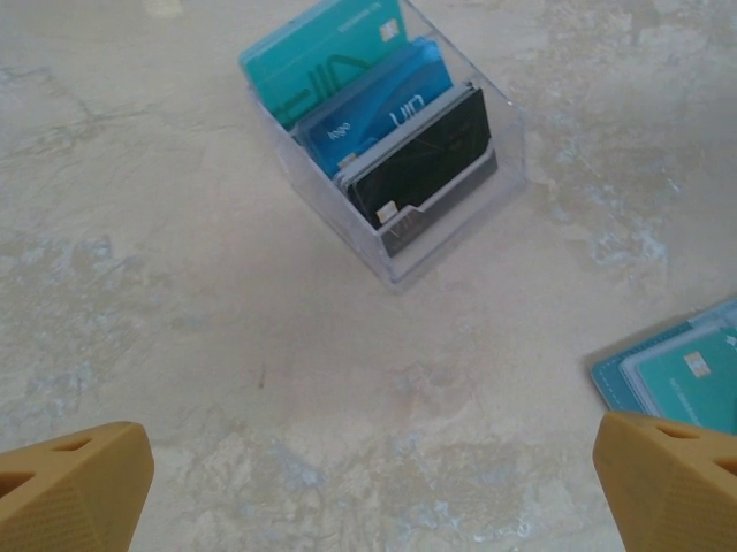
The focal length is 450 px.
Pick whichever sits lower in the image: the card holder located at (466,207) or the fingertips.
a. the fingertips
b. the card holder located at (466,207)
a. the fingertips
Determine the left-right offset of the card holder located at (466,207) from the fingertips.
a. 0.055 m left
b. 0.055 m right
b. 0.055 m right
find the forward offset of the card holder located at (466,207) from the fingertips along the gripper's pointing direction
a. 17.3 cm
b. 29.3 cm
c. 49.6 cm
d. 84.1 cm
a. 17.3 cm
